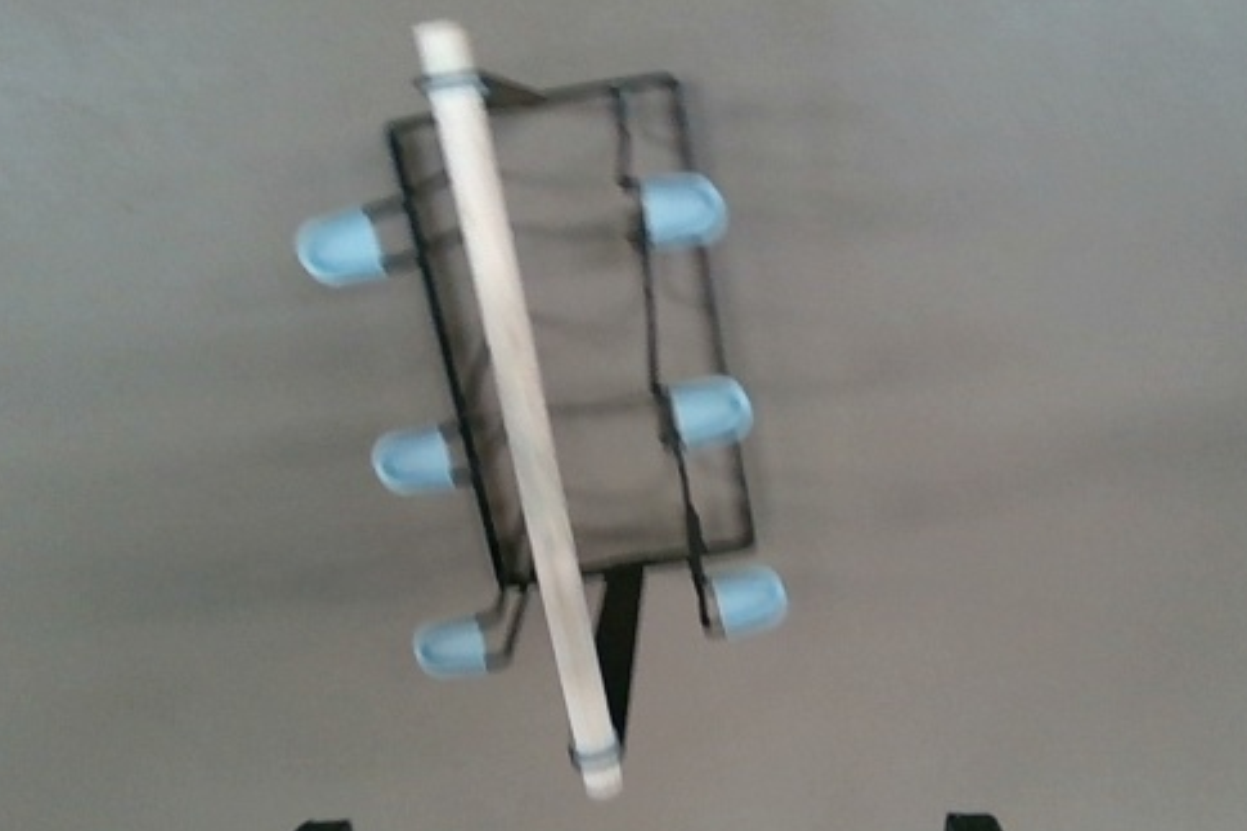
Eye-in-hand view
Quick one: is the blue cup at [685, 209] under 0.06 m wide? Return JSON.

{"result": true}

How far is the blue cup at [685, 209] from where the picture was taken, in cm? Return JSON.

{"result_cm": 31.7}

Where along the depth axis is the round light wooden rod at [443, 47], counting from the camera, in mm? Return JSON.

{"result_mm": 273}

